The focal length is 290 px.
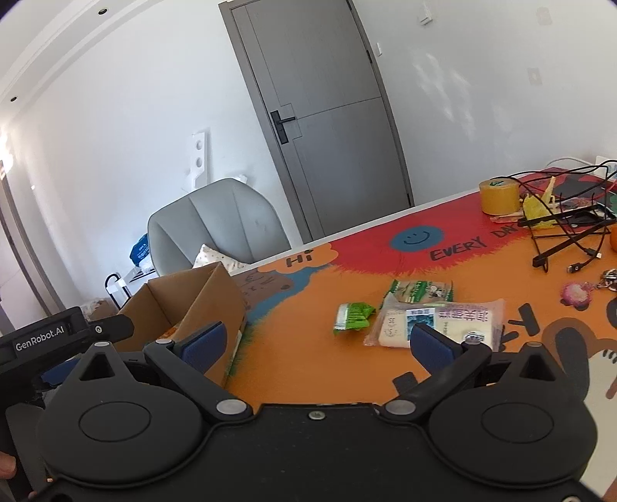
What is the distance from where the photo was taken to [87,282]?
2.008 meters

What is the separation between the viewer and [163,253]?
2.718 ft

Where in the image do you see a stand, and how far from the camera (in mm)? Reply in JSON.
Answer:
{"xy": [563, 228], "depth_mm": 299}

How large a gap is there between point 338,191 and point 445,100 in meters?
1.019

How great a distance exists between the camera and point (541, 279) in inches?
10.72

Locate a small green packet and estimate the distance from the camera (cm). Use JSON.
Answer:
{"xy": [353, 315], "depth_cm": 30.7}

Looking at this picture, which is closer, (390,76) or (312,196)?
(390,76)

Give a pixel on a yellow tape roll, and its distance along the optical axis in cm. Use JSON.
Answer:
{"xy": [499, 197], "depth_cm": 42.0}

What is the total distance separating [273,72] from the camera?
1578 mm

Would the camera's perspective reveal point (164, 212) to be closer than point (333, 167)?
Yes

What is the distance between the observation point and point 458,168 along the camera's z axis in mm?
1206

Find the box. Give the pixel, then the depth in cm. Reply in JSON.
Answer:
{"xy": [216, 297], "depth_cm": 32.7}

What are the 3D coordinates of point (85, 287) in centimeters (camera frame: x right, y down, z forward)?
(-214.4, 29.7, 202.6)

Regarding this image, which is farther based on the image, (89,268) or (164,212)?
(89,268)

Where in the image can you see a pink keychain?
(577, 294)

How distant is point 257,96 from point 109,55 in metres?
1.284

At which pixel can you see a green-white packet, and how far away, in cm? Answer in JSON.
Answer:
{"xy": [420, 292], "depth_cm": 30.9}

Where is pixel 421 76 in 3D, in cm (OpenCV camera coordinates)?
(51.2, -87.8, 115.5)

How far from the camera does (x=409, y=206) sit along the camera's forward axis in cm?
204.0

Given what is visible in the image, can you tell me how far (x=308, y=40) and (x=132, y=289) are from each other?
7.622 feet

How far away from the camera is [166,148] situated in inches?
66.44

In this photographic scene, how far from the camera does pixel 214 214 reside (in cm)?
97.0

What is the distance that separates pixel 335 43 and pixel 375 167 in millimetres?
919
